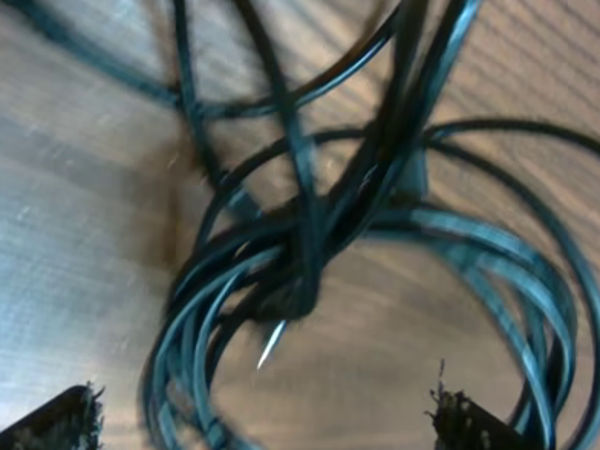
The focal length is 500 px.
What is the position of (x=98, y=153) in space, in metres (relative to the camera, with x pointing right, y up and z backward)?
(-0.061, 0.021, -0.147)

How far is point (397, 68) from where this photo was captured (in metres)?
0.18

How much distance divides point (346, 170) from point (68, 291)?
107 millimetres

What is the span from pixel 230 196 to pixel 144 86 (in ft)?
0.15

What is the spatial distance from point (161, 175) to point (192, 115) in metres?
0.02

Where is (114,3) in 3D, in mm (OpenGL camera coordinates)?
(-50, 60, -134)

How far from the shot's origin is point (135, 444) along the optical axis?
199mm

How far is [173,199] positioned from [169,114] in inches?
1.12

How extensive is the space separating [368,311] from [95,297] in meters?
0.12

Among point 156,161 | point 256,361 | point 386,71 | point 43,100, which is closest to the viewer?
point 43,100

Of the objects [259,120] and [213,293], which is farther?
[259,120]

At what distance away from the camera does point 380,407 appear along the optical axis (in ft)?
0.88

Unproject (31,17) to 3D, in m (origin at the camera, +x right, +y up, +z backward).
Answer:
(-0.069, 0.054, -0.126)

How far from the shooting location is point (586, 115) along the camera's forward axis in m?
0.24

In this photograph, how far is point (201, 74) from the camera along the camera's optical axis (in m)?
0.15

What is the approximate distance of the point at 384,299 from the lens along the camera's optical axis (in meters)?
0.23

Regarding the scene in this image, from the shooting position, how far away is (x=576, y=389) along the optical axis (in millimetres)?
369

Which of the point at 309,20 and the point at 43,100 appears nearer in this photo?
the point at 43,100

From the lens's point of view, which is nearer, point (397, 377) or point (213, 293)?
point (213, 293)

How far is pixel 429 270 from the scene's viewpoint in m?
0.24

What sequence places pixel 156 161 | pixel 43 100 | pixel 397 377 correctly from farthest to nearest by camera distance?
pixel 397 377 → pixel 156 161 → pixel 43 100

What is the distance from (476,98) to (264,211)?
100mm

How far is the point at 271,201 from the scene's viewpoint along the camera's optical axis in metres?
0.18
